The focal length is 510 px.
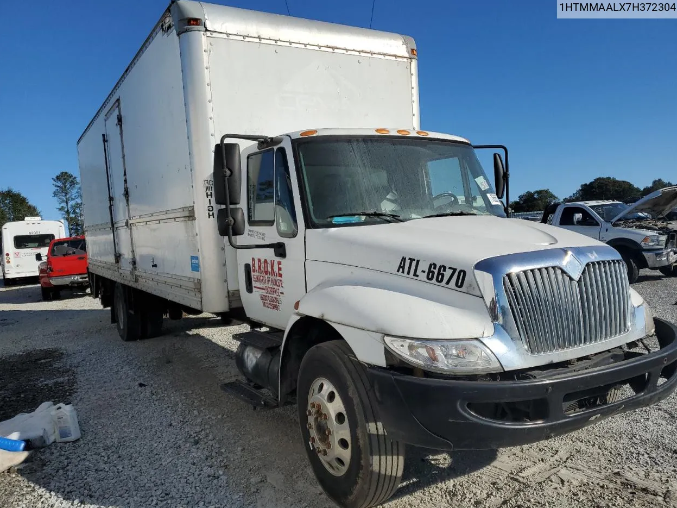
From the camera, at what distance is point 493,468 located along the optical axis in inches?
140

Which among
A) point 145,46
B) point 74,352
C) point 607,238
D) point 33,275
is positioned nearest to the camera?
point 145,46

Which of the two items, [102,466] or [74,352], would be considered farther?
[74,352]

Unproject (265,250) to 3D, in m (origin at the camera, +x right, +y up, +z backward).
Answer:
(-0.60, 0.03, -4.15)

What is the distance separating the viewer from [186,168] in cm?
475

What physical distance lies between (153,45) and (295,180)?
112 inches

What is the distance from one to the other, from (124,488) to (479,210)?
3269 mm

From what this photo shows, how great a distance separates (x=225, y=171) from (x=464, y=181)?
189 cm

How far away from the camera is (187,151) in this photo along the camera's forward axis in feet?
15.3

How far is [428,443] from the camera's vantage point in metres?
2.59

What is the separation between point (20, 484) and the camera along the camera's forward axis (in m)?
3.65

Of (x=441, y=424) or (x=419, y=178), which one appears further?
(x=419, y=178)

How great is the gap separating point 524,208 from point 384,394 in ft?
118

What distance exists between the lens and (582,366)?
2762 millimetres

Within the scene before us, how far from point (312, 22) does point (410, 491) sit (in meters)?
4.37

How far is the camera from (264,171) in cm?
403

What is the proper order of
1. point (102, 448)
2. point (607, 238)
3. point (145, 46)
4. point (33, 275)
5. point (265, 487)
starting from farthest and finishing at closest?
point (33, 275) → point (607, 238) → point (145, 46) → point (102, 448) → point (265, 487)

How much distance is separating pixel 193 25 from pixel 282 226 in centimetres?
205

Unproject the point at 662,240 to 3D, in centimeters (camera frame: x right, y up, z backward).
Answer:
(706, 30, -1114)

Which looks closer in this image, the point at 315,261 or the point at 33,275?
the point at 315,261

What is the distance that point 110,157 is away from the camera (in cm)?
783

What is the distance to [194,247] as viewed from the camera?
4776 mm

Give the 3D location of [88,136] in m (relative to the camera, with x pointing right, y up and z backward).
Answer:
(-4.62, 2.16, -9.36)
